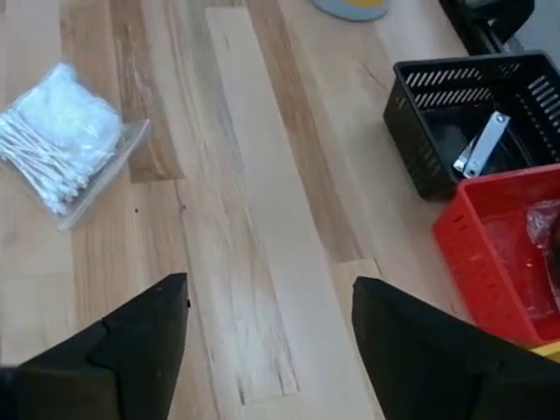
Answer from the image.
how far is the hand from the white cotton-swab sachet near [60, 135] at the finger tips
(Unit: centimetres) Approximately 23 centimetres.
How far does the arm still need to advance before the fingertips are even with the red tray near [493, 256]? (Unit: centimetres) Approximately 13 centimetres.
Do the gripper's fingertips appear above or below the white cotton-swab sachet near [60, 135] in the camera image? Below.
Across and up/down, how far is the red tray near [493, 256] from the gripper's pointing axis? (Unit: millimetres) Right: 154 millimetres, then down: 52 millimetres.
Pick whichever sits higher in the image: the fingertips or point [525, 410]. The fingertips.
